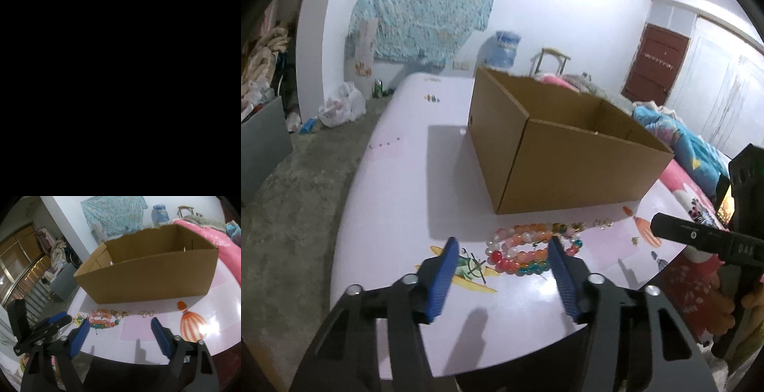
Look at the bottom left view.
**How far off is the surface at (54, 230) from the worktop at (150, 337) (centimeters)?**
About 283.7 cm.

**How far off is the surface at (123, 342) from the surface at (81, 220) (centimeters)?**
About 220.5 cm.

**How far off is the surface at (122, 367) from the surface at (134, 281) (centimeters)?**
About 16.4 cm.

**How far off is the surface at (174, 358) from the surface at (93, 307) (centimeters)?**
About 25.3 cm.

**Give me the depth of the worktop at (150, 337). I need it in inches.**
About 6.0 in.

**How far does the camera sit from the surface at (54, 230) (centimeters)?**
About 148.9 cm.

